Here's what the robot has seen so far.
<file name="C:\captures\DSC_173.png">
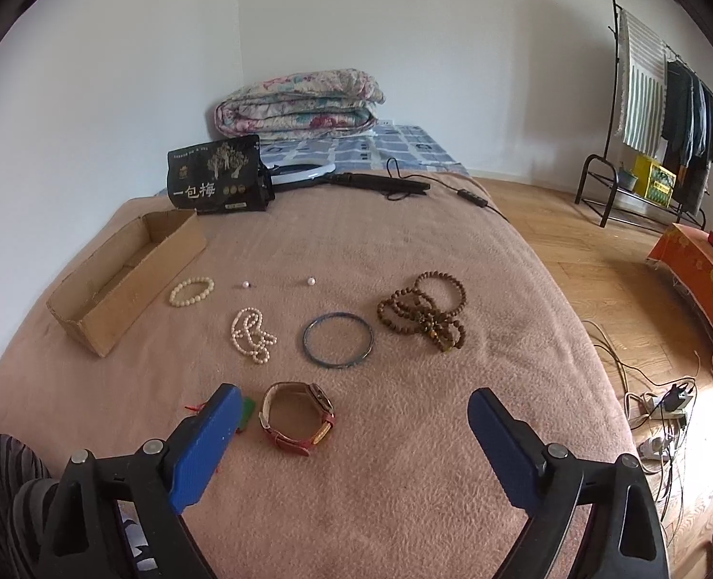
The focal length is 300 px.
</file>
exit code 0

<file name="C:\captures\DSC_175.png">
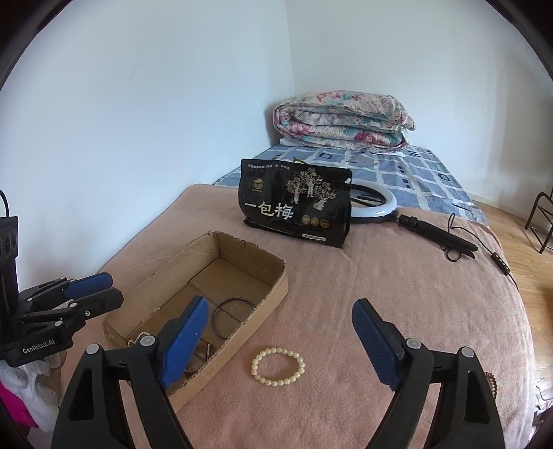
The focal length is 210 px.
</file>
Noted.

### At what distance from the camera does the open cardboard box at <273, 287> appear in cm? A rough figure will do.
Its depth is about 26cm.

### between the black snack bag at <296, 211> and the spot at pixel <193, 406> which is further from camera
The black snack bag at <296, 211> is the farther one.

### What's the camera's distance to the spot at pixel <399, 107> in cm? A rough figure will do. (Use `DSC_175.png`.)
75cm from the camera.

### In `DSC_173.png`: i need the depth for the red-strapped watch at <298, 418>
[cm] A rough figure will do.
22cm.

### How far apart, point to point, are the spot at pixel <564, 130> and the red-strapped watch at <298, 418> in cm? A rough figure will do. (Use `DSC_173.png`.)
Around 220cm.

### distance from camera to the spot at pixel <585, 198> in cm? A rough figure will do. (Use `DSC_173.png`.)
Its depth is about 154cm.

